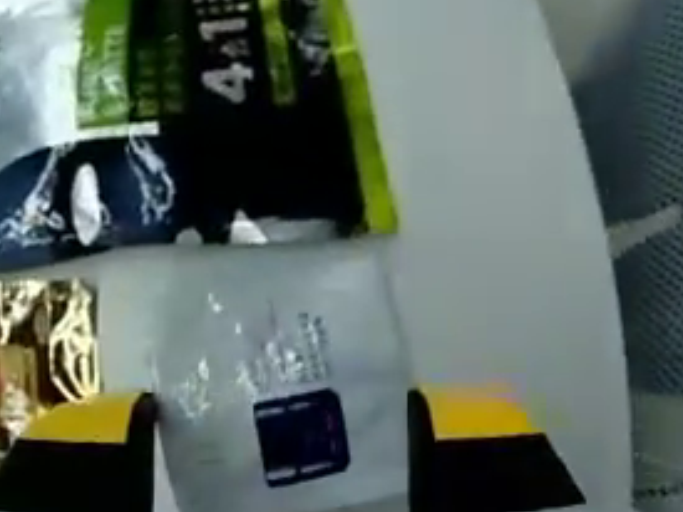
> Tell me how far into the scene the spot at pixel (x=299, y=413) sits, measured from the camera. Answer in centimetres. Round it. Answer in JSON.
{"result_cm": 13}
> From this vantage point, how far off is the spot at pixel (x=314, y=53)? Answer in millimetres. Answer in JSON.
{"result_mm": 164}
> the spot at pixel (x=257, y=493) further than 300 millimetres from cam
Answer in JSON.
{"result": false}
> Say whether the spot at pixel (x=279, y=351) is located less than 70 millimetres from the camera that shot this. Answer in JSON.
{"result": false}
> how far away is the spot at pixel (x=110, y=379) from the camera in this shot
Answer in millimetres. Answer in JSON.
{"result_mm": 137}
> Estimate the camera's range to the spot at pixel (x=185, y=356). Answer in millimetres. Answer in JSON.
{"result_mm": 129}
